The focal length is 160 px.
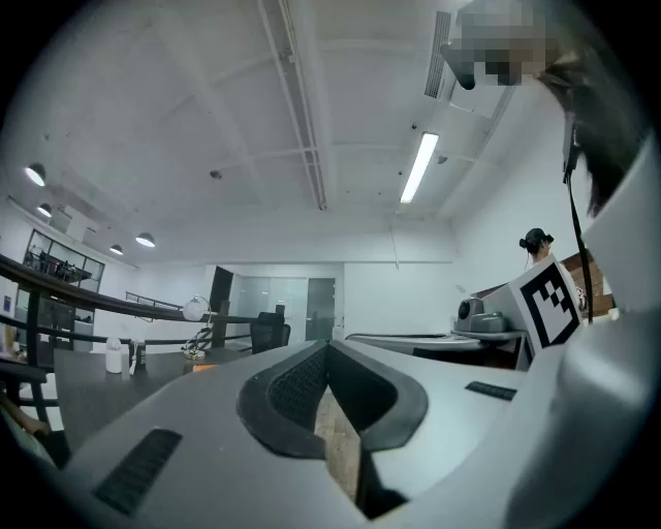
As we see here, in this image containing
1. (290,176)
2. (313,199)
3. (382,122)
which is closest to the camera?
(382,122)

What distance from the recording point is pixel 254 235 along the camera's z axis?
326.4cm

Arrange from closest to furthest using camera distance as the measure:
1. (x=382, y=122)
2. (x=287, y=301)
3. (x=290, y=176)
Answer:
(x=382, y=122), (x=290, y=176), (x=287, y=301)

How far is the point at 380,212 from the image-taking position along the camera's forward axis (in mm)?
3181

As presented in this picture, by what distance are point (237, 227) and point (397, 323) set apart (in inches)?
156.26

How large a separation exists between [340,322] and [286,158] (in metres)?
3.815

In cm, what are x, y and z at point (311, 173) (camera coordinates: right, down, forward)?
(-26.0, -156.4, 246.6)

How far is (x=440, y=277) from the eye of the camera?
8.891 ft

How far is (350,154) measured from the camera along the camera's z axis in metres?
2.135

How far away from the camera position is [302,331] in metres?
4.207

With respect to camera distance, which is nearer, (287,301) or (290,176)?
(290,176)

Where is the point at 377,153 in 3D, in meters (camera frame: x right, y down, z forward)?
(0.788, -1.706, 2.059)

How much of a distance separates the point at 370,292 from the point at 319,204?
2.065 metres

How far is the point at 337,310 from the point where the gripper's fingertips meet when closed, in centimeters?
430.0

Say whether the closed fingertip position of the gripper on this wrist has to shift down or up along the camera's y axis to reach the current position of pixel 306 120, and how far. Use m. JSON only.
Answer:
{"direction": "up", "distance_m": 1.891}

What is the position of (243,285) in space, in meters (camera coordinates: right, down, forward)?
(-2.744, 0.730, 4.778)

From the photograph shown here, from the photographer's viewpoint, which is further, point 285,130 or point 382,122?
point 285,130

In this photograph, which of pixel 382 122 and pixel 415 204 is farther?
pixel 415 204

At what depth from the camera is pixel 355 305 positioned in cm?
273.3

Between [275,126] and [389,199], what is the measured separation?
2.485 meters

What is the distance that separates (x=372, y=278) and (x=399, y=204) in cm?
162.8

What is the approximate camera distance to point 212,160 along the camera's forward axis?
84.72 inches

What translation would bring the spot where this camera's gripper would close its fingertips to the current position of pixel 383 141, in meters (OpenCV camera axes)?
(0.808, -1.805, 1.709)

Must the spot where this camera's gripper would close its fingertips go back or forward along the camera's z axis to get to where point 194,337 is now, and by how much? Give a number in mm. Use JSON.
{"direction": "forward", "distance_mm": 677}

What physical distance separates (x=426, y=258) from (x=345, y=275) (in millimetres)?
1668

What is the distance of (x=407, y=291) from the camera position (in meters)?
2.699

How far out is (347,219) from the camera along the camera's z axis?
319.2 cm
